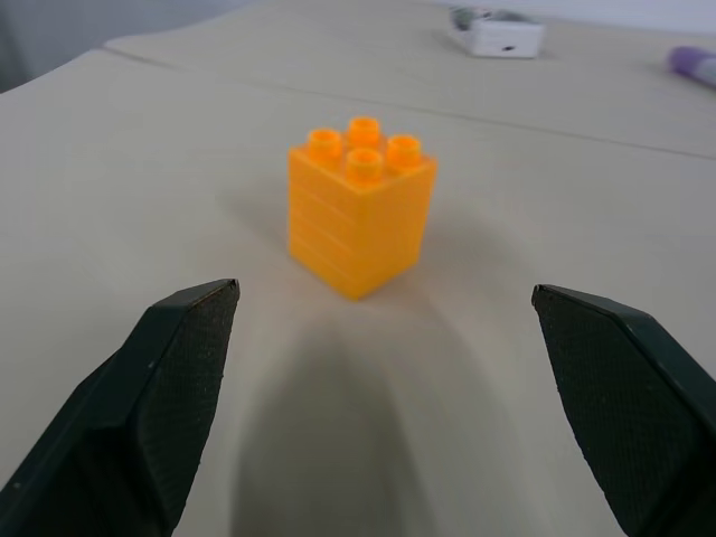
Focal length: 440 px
Q1. The orange cube at (360, 206) is how far from the camera in centimeters? Tell me briefly.
A1. I'd say 12.0 cm.

Q2. How far does the spot at pixel (387, 410) lie from the point of view of this shot in centimeters? Tell me briefly.
A2. Around 10.9 cm.

Q3. Quick one: depth of the spot at pixel (398, 467) in centimeters? Tell me briefly.
A3. The camera is 9.8 cm from the spot at pixel (398, 467).

Q4. How far from the spot at pixel (398, 467) is the spot at pixel (391, 314) in centimeters? Tell me briefly.
A4. I'd say 4.5 cm.

